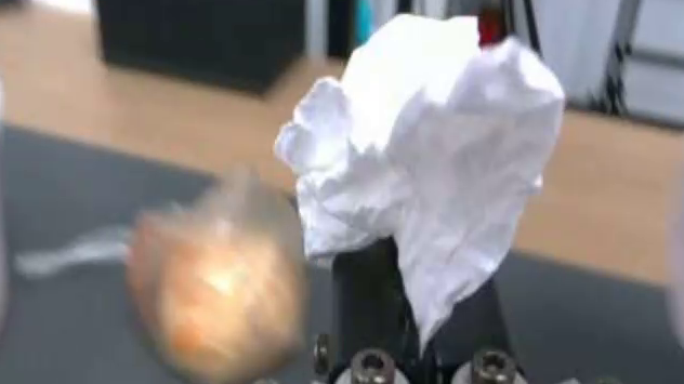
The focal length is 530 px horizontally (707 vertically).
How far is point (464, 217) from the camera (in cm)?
10.8
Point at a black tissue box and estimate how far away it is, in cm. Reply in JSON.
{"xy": [196, 13], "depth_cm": 52.6}
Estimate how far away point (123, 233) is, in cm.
36.0
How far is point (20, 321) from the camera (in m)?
0.30
